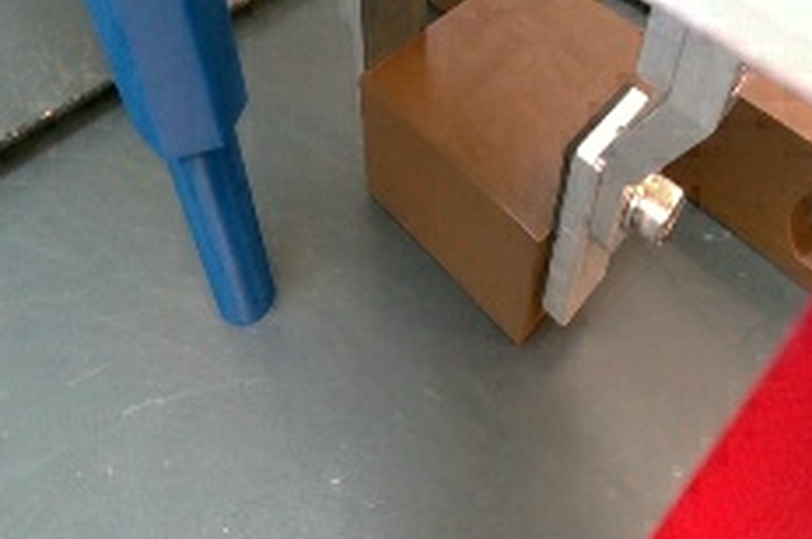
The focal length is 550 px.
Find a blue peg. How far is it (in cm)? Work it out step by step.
Position in the image: (176, 68)
Edges: (120, 95), (237, 49)
Apparent size = √((237 - 120)² + (95 - 49)²) = 126 px
Actual size ≈ 2.2 cm
Depth = focal length · actual size / apparent size = 550 · 2.2 / 126 = 9.6 cm
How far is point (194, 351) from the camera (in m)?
0.137
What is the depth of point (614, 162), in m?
0.118
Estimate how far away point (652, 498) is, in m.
0.122
